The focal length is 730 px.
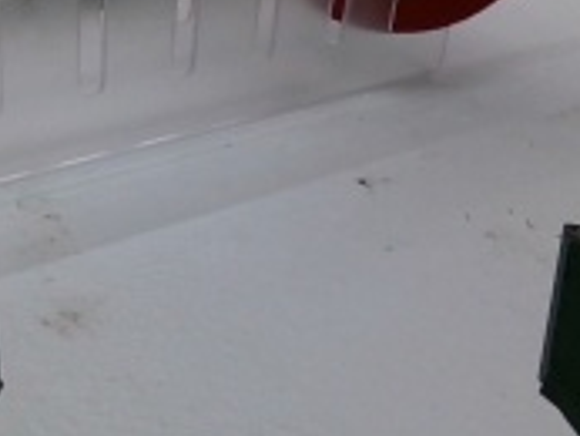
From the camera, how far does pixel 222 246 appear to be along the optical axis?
23.3 centimetres

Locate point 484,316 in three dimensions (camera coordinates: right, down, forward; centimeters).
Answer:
(5.4, 2.8, 21.4)

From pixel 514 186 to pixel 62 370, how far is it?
184 millimetres

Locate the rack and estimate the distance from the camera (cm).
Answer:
(72,41), 24.8 cm

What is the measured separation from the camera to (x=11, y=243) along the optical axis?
0.737 feet

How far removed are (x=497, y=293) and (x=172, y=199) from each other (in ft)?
0.367

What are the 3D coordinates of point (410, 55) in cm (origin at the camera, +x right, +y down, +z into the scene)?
(5.8, -7.9, 36.6)

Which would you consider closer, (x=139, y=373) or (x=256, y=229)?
(x=139, y=373)

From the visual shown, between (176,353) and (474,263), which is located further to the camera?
(474,263)

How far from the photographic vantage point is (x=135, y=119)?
279 mm

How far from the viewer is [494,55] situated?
1.386ft

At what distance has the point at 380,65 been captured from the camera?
356mm

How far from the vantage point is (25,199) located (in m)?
0.248

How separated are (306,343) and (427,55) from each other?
0.222m

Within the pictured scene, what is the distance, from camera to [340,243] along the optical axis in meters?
0.242

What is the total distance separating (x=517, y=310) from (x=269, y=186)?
0.321 feet

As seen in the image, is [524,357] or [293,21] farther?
[293,21]

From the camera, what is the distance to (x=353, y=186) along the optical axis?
27.6cm
